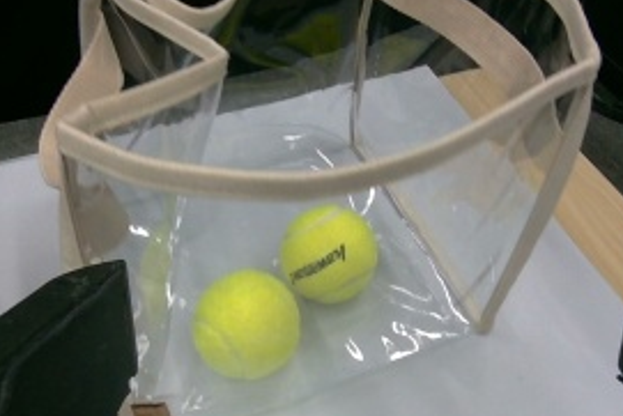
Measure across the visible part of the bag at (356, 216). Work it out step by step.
Physical span ≈ 22.4 cm
Endpoints: (60, 216), (548, 216)
Span in the image = 548 − 60 = 488 px
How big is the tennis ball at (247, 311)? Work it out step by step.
Physical span ≈ 6.6 cm
Endpoints: (247, 270), (247, 378)
Span in the image = 378 − 270 = 108 px
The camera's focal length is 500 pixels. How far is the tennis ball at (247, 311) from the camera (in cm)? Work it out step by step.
Distance = focal length × physical span / span in the image = 500 × 6.6 / 108 = 30.6 cm
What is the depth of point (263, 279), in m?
0.303
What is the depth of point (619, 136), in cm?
145.6
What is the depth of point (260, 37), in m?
0.352
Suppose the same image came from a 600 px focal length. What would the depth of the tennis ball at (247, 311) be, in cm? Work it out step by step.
Distance = focal length × physical span / span in the image = 600 × 6.6 / 108 = 36.7 cm
